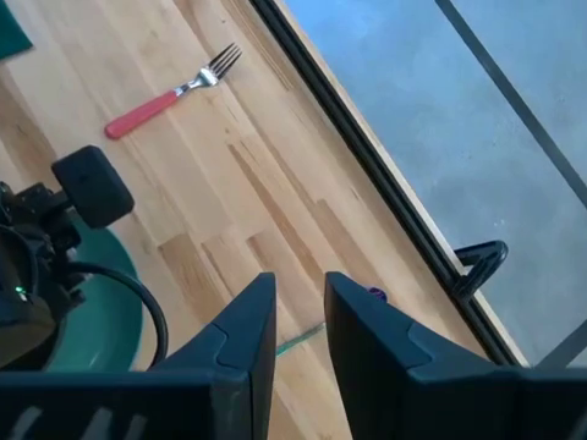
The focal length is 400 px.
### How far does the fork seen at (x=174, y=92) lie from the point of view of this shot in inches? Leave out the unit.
19.6

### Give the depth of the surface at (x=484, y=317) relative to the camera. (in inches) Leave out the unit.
21.1

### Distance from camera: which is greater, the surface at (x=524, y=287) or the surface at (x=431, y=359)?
surface at (x=524, y=287)

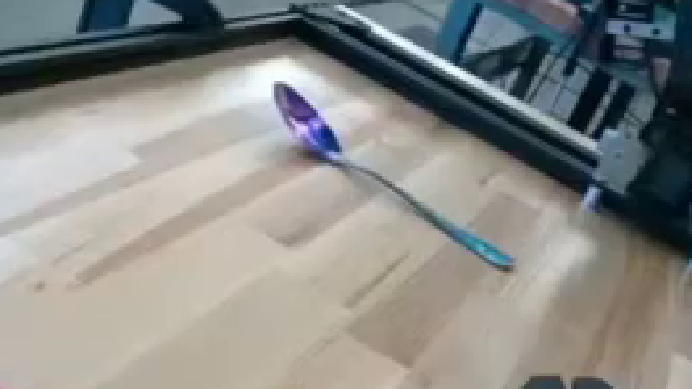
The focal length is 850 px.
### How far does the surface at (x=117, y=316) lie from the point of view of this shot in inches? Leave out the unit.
14.7

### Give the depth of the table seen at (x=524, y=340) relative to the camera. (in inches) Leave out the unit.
18.6

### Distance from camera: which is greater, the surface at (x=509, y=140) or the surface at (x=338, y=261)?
surface at (x=509, y=140)

